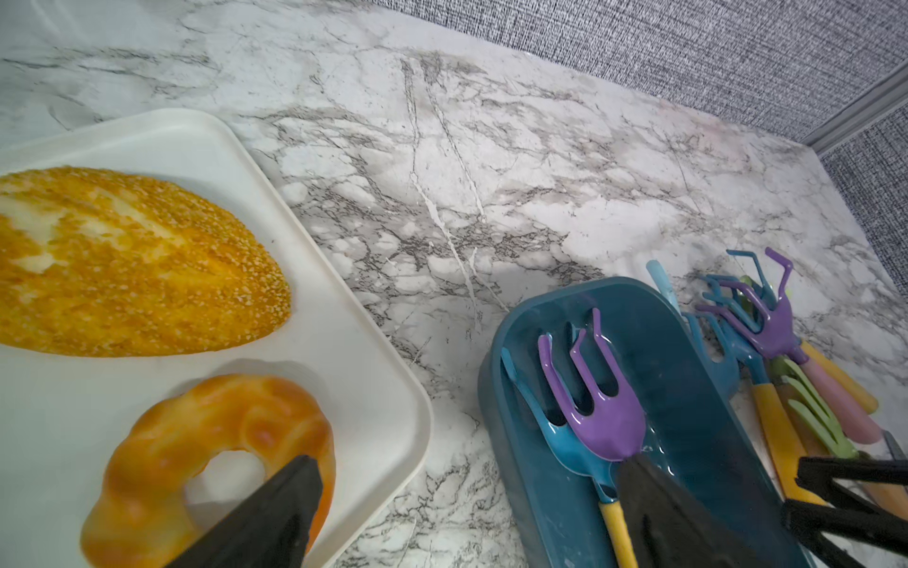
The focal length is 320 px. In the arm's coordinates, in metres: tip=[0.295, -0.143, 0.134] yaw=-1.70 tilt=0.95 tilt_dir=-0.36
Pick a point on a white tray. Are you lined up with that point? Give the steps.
White tray: pixel (102, 391)
Spot straight below the gripper: (404, 461)
Offset right in the picture ≈ -0.166 m
Offset up in the picture ≈ 0.032 m
Picture right, in the arm's axes = (cos(yaw), sin(yaw)) = (cos(-1.70), sin(-1.70)) = (-0.129, -0.992)
Picture up, in the arm's axes = (-sin(yaw), cos(yaw)) = (0.992, -0.129)
Move = offset right × picture right + offset up × picture up = -0.166 × (-0.129, -0.992) + 0.032 × (0.992, -0.129) = (0.053, 0.161) m
Goal = tip + move = (0.295, -0.143) + (0.053, 0.161) = (0.348, 0.018) m
Length of the move = √(0.053² + 0.161²) = 0.169 m
Lined up (within 0.02 m)? 0.169 ≥ 0.02, so no
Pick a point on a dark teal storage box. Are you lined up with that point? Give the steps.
Dark teal storage box: pixel (714, 462)
Spot straight below the gripper: (404, 461)
Offset right in the picture ≈ 0.209 m
Offset up in the picture ≈ -0.001 m
Picture right, in the arm's axes = (cos(yaw), sin(yaw)) = (cos(-1.70), sin(-1.70)) = (-0.129, -0.992)
Picture up, in the arm's axes = (-sin(yaw), cos(yaw)) = (0.992, -0.129)
Move = offset right × picture right + offset up × picture up = 0.209 × (-0.129, -0.992) + (-0.001) × (0.992, -0.129) = (-0.028, -0.207) m
Goal = tip + move = (0.295, -0.143) + (-0.028, -0.207) = (0.267, -0.350) m
Length of the move = √((-0.028)² + (-0.207)²) = 0.209 m
Lined up (within 0.02 m)? 0.209 ≥ 0.02, so no
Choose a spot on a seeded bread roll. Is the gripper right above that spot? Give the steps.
Seeded bread roll: pixel (134, 270)
Spot straight below the gripper: (404, 461)
Offset right in the picture ≈ -0.143 m
Offset up in the picture ≈ 0.078 m
Picture right, in the arm's axes = (cos(yaw), sin(yaw)) = (cos(-1.70), sin(-1.70)) = (-0.129, -0.992)
Picture up, in the arm's axes = (-sin(yaw), cos(yaw)) = (0.992, -0.129)
Move = offset right × picture right + offset up × picture up = -0.143 × (-0.129, -0.992) + 0.078 × (0.992, -0.129) = (0.096, 0.132) m
Goal = tip + move = (0.295, -0.143) + (0.096, 0.132) = (0.391, -0.011) m
Length of the move = √(0.096² + 0.132²) = 0.163 m
Lined up (within 0.02 m)? 0.163 ≥ 0.02, so no
